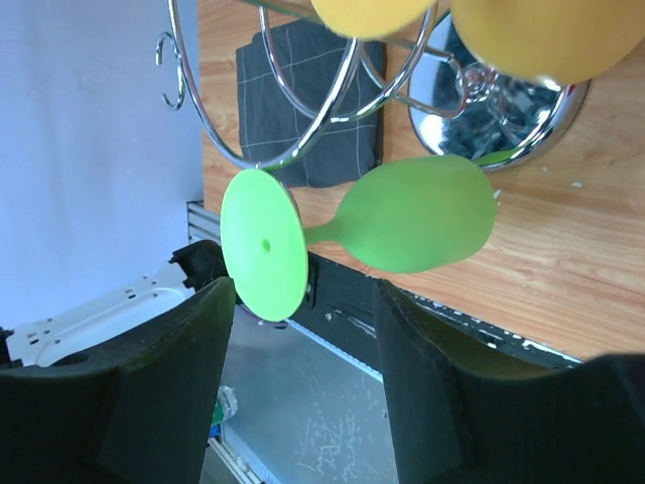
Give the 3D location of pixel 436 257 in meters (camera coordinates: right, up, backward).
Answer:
(0.077, -0.012, -0.258)

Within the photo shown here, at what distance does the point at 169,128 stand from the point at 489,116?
0.621 meters

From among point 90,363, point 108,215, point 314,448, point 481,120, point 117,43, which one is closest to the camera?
point 90,363

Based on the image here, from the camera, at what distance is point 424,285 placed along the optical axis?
413 mm

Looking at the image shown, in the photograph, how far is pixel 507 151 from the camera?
0.311 m

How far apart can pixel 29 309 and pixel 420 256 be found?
723mm

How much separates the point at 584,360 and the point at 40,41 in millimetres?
804

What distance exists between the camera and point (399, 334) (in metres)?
0.104

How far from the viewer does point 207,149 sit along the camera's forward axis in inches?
28.40

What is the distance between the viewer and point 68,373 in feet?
0.203

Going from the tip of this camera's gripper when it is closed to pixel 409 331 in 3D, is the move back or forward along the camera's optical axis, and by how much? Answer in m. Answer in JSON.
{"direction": "back", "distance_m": 0.053}

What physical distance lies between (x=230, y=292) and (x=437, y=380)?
0.308ft

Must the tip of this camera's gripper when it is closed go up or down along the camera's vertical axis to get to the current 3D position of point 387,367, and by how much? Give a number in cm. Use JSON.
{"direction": "down", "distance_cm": 2.1}

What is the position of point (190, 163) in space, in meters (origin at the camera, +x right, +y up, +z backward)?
(-0.263, 0.154, -0.801)

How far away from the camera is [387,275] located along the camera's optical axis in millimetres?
451

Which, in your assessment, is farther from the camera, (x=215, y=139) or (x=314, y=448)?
(x=314, y=448)

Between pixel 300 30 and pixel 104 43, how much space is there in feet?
1.309

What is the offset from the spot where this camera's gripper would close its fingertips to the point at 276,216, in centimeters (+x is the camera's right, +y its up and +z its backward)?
(-1.3, 3.0, -3.0)

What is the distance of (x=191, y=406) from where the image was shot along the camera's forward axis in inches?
4.01

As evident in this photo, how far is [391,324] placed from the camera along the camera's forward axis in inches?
4.54

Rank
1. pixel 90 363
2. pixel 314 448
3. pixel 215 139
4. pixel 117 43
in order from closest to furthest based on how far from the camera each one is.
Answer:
pixel 90 363 < pixel 215 139 < pixel 314 448 < pixel 117 43

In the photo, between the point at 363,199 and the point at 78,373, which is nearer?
the point at 78,373

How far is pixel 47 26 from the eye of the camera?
59.3 centimetres

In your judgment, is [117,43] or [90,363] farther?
[117,43]

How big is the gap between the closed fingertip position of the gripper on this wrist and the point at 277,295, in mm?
42

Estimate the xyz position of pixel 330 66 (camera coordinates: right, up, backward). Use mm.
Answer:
(12, 190, -429)

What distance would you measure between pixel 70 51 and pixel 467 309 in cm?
69.6
